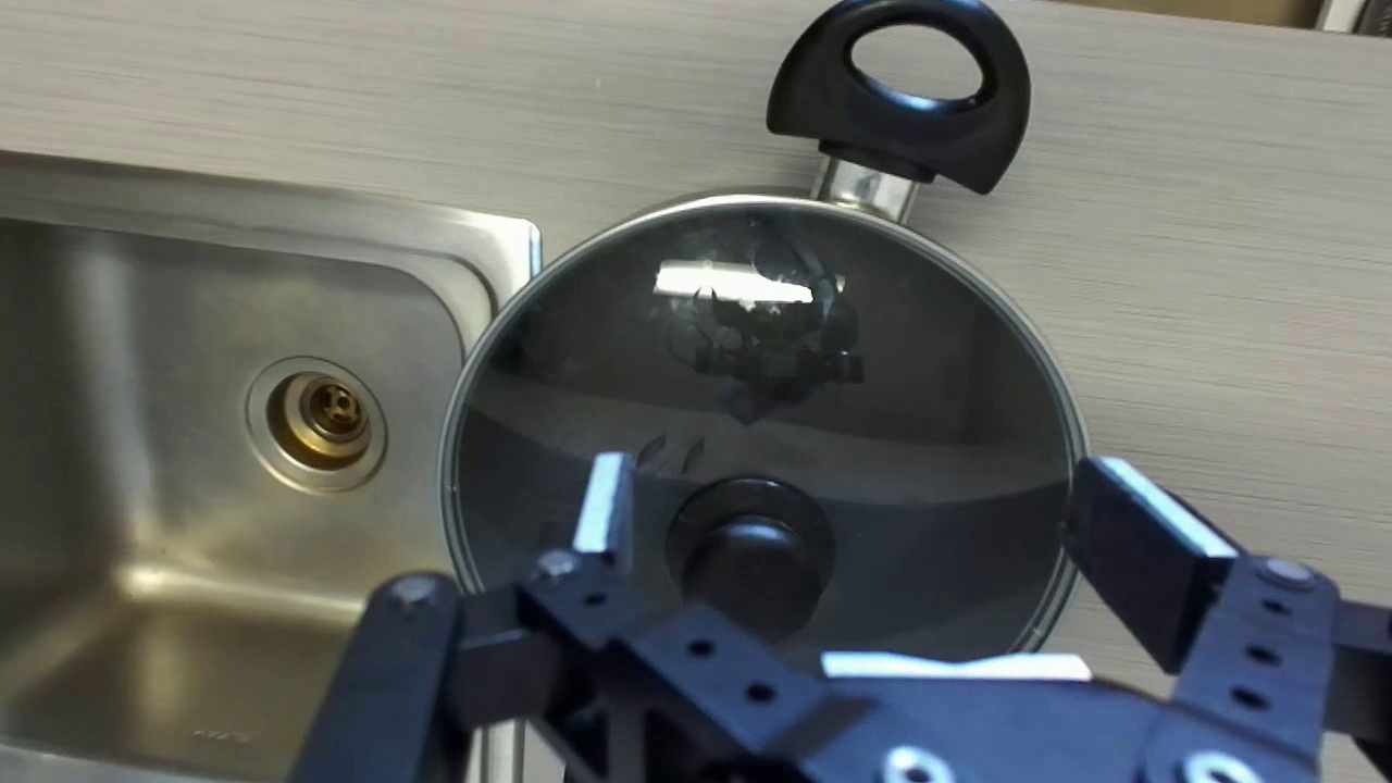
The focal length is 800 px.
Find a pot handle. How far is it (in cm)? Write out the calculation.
Position in the image: (916, 137)
Edge pixels: (785, 59), (1028, 106)
Apparent size = sqrt((1028 - 785)^2 + (106 - 59)^2) = 248 px
Actual size ≈ 8.2 cm
Distance from the camera = focal length * actual size / apparent size = 800 * 8.2 / 248 = 26.5 cm
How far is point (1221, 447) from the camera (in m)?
0.417
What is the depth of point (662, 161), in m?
0.395
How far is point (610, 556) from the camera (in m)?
0.126
